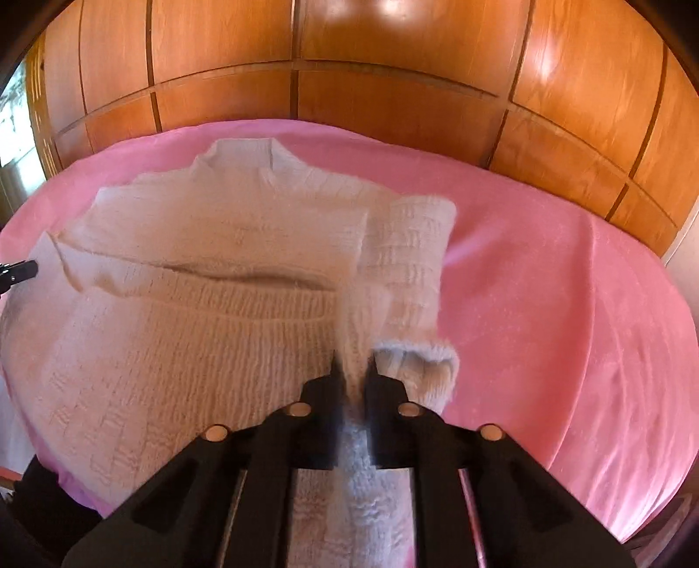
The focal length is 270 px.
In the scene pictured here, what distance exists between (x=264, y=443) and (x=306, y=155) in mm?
382

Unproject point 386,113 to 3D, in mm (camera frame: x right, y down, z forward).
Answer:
(70, -330, 413)

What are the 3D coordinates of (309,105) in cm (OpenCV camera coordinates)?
(-7.3, -36.2, 42.4)

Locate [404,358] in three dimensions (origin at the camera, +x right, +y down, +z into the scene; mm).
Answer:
(28, 32, 128)

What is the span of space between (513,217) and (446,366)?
0.927ft

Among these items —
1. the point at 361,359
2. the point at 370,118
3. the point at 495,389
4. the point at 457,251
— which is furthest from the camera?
the point at 370,118

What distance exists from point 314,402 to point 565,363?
0.732 feet

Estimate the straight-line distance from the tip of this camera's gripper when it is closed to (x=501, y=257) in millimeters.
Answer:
204

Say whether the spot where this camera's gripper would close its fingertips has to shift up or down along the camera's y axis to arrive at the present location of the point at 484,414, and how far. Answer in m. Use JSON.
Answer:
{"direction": "down", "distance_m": 0.044}

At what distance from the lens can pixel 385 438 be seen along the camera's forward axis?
71mm

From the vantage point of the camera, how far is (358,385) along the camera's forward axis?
0.347 ft

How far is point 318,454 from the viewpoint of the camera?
0.067m

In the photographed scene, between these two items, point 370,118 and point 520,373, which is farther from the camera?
point 370,118

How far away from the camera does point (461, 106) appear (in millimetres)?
364

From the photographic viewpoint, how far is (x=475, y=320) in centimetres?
19.3

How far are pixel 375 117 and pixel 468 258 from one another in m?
0.355

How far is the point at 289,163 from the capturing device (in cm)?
27.0

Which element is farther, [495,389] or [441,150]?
[441,150]

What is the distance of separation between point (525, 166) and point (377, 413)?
0.557 m

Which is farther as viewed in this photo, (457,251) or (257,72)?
(257,72)

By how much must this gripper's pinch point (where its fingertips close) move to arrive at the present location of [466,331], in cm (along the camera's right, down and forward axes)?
(8.7, -0.9, 5.8)

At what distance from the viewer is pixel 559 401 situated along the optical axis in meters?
0.157

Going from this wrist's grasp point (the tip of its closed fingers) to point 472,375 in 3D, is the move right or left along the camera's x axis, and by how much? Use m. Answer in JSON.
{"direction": "right", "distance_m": 0.085}

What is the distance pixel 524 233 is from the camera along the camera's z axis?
285 millimetres

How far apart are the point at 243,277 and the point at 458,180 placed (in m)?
0.318

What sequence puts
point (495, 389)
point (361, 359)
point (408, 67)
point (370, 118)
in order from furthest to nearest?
point (370, 118), point (408, 67), point (495, 389), point (361, 359)

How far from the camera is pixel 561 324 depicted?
19.9 cm
